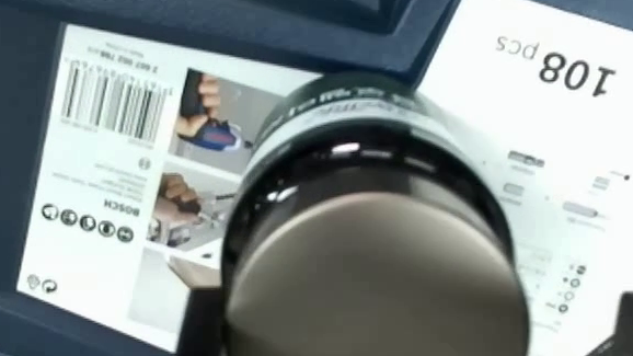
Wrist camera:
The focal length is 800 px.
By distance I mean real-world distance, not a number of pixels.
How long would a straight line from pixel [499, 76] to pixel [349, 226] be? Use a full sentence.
The distance from pixel [499, 76] to pixel [349, 226] is 0.123 m.
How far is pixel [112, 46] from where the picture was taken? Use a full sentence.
The distance from the camera to pixel [112, 46] is 0.248 m.
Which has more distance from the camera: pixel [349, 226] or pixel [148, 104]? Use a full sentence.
Between pixel [349, 226] and pixel [148, 104], the one that lies farther from the camera is pixel [148, 104].
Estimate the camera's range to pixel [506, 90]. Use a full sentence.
Pixel [506, 90] is at a depth of 0.246 m.
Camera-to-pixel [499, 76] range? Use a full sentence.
Pixel [499, 76] has a depth from the camera of 0.244 m.
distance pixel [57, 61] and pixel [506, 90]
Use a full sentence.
The segment joining pixel [57, 61] and pixel [506, 90] has a length of 0.138 m.
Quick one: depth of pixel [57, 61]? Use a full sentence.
Pixel [57, 61] appears at a camera distance of 0.250 m.
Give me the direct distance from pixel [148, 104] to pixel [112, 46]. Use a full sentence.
Between pixel [148, 104] and pixel [112, 46], the distance is 0.021 m.
